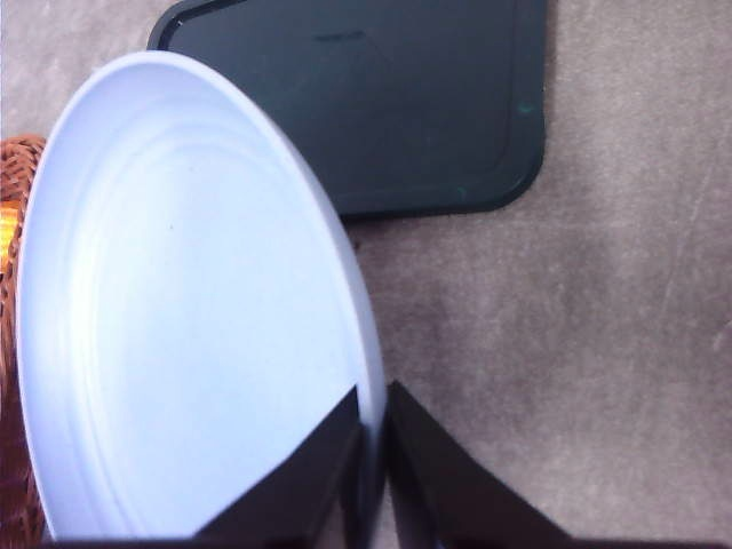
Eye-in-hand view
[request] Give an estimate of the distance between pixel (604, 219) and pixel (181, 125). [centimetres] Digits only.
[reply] 15.1
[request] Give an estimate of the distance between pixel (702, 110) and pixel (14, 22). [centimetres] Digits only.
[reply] 59.9
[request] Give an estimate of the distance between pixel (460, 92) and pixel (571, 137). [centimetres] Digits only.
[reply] 5.4
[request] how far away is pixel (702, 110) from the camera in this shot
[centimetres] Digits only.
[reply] 18.4
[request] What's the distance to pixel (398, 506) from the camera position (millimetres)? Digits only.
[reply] 97
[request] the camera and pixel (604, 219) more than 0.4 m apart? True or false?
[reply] False.
